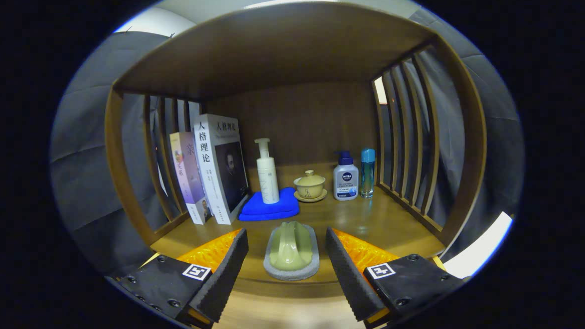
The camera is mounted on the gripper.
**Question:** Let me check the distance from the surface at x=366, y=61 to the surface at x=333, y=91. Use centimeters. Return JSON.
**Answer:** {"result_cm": 16.6}

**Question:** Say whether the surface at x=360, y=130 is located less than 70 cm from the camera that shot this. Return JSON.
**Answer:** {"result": true}

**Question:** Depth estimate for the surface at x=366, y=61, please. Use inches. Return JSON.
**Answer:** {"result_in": 9.9}

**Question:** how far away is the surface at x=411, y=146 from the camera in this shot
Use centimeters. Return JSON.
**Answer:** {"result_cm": 26.2}

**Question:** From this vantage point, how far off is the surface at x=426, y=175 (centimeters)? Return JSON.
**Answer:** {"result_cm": 21.7}

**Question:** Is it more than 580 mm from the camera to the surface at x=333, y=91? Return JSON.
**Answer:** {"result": false}

